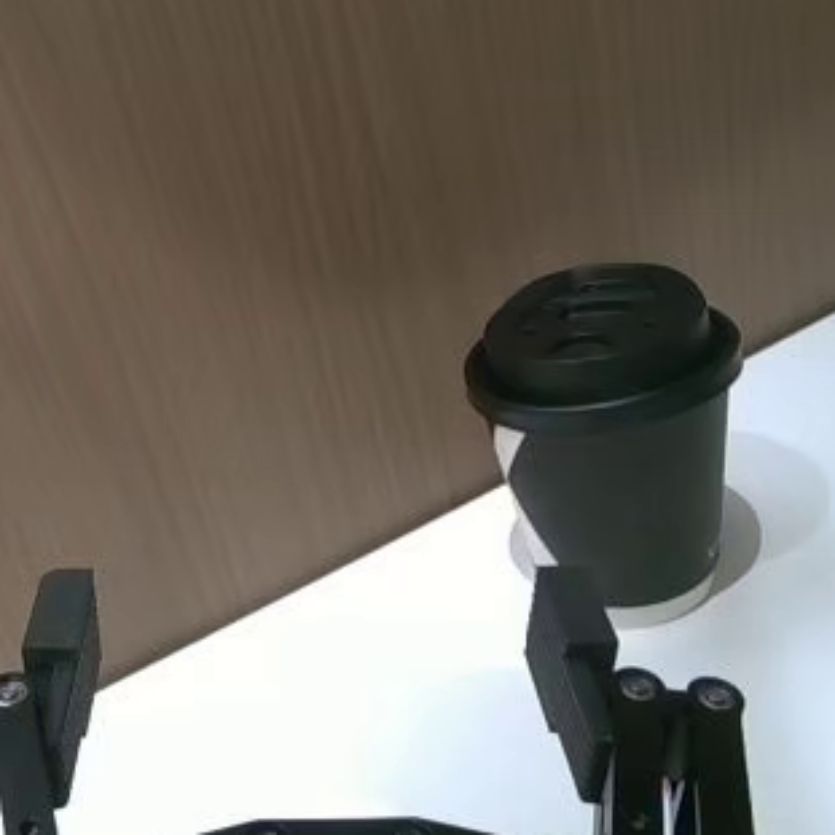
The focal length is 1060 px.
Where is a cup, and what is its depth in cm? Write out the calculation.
Pixel: (616, 436)
Endpoints: (490, 425), (724, 455)
Apparent span = √((724 − 490)² + (455 − 425)²) = 236 px
True span ≈ 7.8 cm
Distance from the camera = focal length × true span ÷ apparent span = 1060 × 7.8 ÷ 236 = 35.0 cm
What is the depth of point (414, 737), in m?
0.353
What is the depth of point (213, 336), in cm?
39.8
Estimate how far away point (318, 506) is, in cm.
44.0
